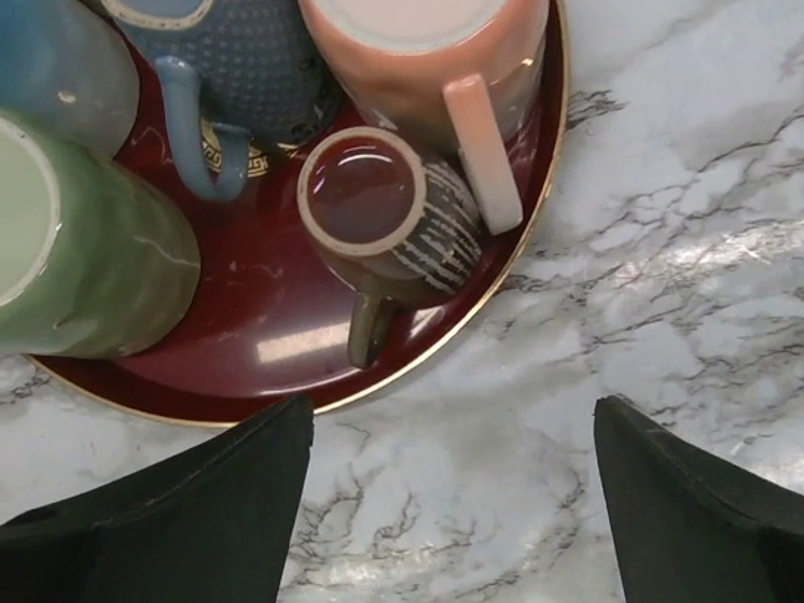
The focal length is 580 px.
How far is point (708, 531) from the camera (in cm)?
7.6
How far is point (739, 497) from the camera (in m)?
0.082
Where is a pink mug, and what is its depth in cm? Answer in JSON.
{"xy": [437, 58], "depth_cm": 18.0}
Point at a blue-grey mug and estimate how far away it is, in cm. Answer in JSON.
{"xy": [230, 50], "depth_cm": 19.8}
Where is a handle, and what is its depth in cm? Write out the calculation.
Position in the image: (483, 154)
Edge pixels: (463, 161), (503, 149)
Size in the image = sqrt((503 - 463)**2 + (161 - 149)**2) = 42 px
Real size ~ 1.5 cm
Depth = focal length * real size / size in the image = 580 * 1.5 / 42 = 20.7 cm
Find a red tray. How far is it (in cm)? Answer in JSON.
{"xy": [260, 338], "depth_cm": 27.2}
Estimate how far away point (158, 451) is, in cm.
28.0
